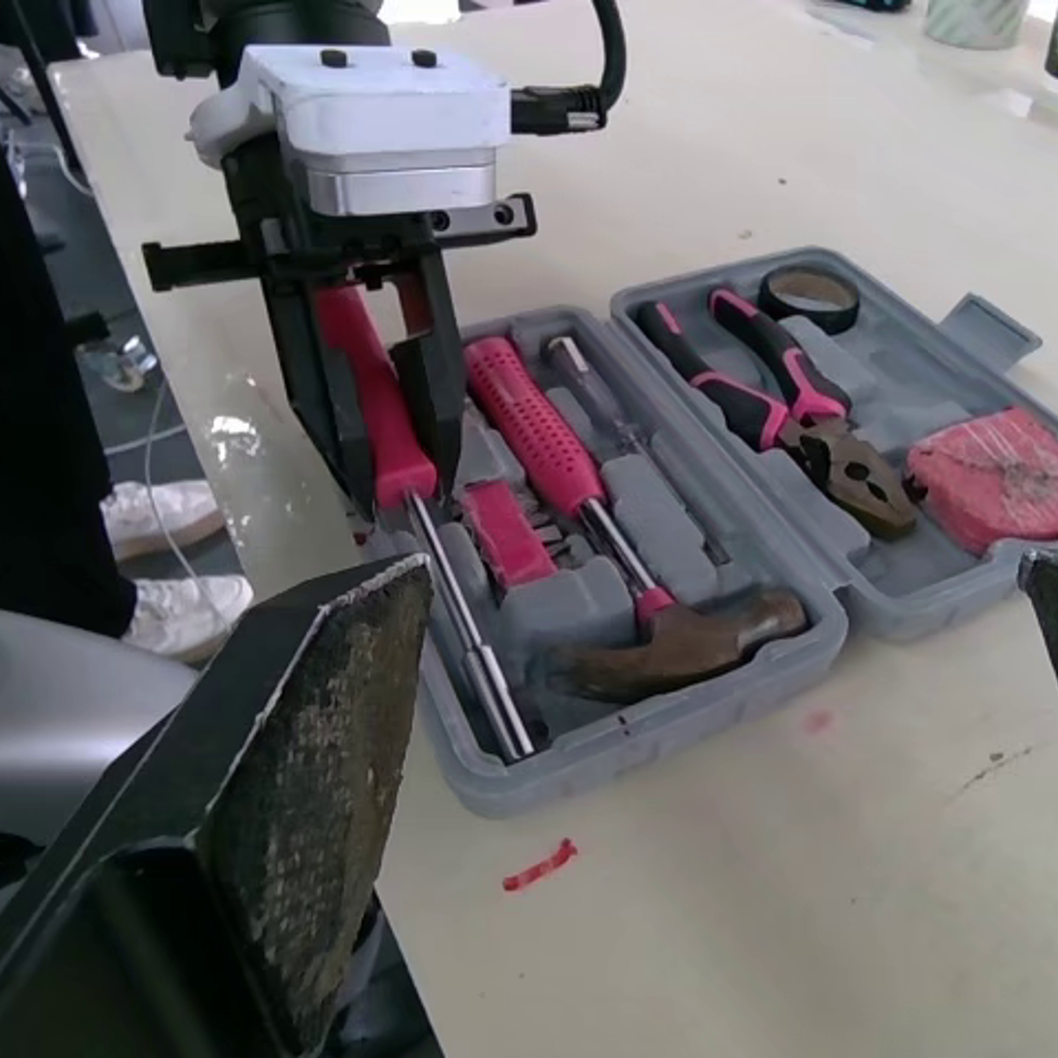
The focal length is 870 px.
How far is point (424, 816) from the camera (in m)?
0.225
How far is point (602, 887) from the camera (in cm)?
21.4
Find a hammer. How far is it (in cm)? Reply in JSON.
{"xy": [686, 649], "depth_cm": 24.1}
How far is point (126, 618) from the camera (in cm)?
104.6
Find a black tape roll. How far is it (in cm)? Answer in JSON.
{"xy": [810, 292], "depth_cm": 36.8}
